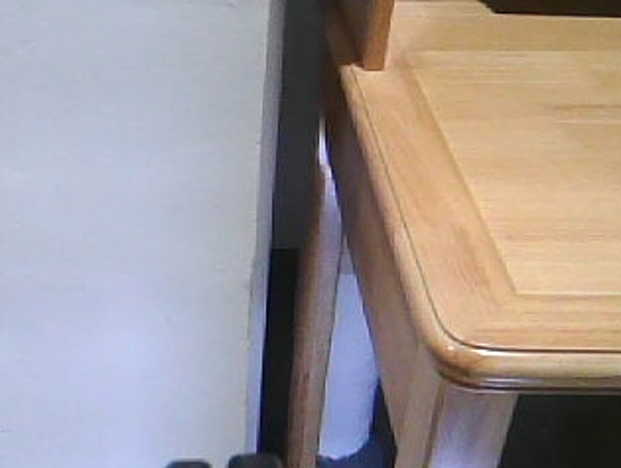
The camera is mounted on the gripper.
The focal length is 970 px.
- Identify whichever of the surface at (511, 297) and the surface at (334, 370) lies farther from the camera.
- the surface at (334, 370)
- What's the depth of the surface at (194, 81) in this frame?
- 68 centimeters
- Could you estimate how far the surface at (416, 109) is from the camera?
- 64 centimeters
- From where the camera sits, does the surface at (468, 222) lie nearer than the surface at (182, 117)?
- yep
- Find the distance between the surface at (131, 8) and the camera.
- 64 centimeters
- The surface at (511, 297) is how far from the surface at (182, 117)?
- 30 centimeters
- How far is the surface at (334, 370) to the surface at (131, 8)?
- 67 centimeters
